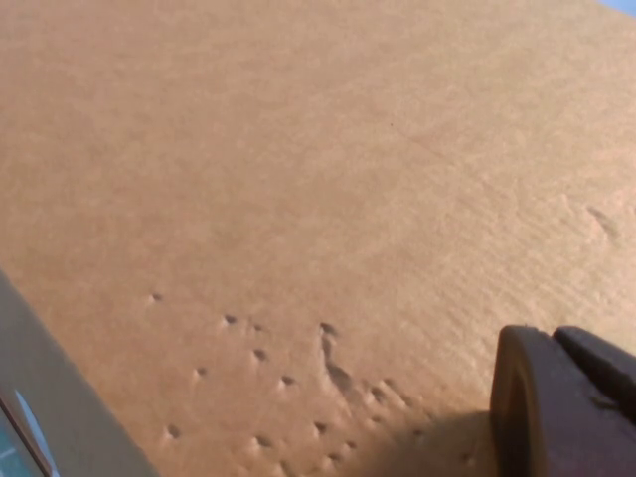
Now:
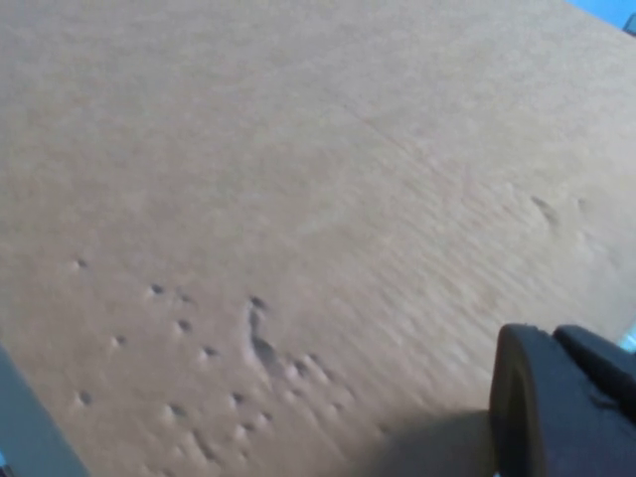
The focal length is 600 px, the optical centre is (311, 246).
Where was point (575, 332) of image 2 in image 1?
on the gripper
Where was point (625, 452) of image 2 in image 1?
on the gripper
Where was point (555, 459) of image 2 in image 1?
on the gripper
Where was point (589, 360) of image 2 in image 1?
on the gripper
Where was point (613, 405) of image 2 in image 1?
on the gripper
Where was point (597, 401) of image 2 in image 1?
on the gripper
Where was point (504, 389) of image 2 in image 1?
on the gripper
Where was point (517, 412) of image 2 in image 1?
on the gripper
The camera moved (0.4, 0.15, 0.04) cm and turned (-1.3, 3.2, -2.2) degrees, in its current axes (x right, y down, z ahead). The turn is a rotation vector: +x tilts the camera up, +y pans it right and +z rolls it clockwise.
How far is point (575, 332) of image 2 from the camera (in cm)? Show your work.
Match in image 1: it moves with the camera, so can't triangulate
Depth: about 11.2 cm
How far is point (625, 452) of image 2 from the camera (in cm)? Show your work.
Match in image 1: it moves with the camera, so can't triangulate
Depth: about 7.5 cm
